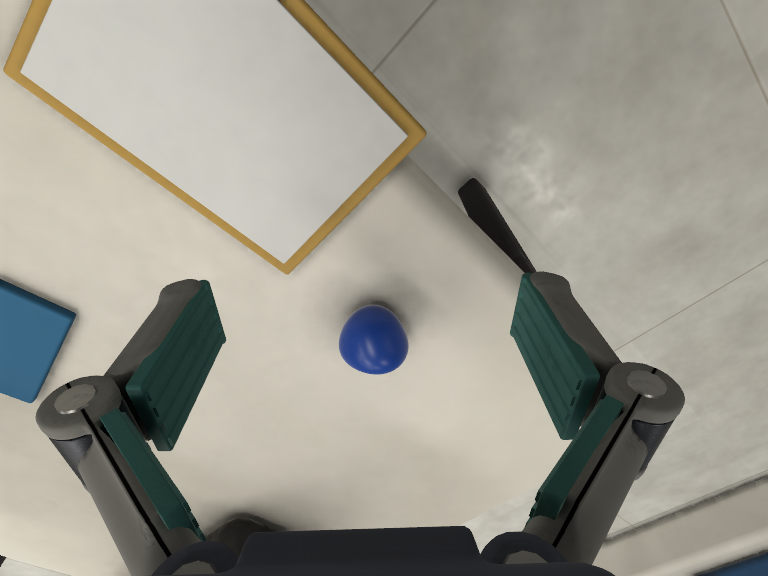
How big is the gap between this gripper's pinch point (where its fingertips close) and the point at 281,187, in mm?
195

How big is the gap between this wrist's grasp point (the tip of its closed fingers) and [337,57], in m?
0.193

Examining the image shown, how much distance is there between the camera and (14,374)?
15.72 inches

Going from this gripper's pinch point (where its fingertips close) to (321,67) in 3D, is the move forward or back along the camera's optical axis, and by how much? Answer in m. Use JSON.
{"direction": "forward", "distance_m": 0.122}

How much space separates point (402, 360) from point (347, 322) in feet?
0.187

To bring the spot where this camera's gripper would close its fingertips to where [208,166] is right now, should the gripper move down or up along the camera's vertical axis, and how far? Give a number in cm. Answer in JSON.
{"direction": "up", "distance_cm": 9.1}

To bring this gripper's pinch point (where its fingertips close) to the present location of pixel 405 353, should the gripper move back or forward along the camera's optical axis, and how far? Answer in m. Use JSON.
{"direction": "forward", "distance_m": 0.220}

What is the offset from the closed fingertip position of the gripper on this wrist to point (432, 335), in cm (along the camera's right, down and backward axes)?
(5.2, 4.0, -26.2)

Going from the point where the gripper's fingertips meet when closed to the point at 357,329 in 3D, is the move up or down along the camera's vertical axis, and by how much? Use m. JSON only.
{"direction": "down", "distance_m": 0.028}

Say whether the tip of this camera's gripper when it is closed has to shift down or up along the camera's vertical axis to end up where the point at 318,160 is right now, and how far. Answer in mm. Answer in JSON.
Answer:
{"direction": "up", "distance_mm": 95}

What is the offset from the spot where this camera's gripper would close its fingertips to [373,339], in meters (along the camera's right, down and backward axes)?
(-0.003, 0.036, -0.199)

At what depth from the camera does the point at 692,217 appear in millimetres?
1165

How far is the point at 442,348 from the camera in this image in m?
0.408

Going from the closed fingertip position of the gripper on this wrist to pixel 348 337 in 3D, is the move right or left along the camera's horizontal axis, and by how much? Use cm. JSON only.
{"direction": "left", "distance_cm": 2.4}

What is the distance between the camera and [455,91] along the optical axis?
96.7 centimetres

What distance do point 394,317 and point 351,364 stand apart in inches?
2.12

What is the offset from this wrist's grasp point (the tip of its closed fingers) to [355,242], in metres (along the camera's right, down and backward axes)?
(-0.018, -0.043, -0.203)

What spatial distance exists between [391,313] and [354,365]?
0.054m

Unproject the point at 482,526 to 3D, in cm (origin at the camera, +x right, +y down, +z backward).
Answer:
(50.1, 121.3, -211.5)

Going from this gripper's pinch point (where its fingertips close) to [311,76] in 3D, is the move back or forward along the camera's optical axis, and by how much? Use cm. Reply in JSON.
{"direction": "forward", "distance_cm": 12.4}
